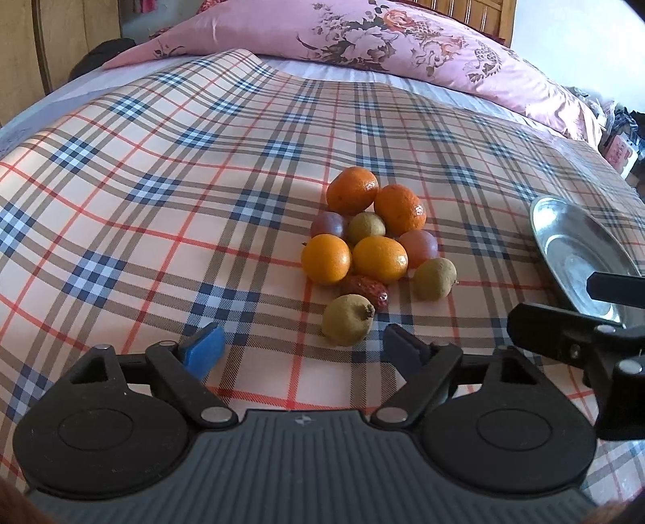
How far into the scene is the checked cloth located at (161, 202), counting from the camera?
Approx. 9.1 inches
closer one? pixel (525, 157) / the red date located at (369, 291)
The red date located at (369, 291)
From where the camera sits, does the small brown-green fruit located at (348, 321) lie nearer than the orange located at (325, 259)? Yes or no?
Yes
In terms of depth, which comes first from the camera: pixel (381, 315) or pixel (391, 156)?
Pixel (381, 315)
What distance separates pixel (115, 47) from the camera?
Approx. 47.3 inches
Depth reading at pixel (495, 201)?
Approx. 10.7 inches
what depth is pixel (281, 304) at
Approx. 7.2 inches
what depth is pixel (562, 290) at
Approx. 6.3 inches
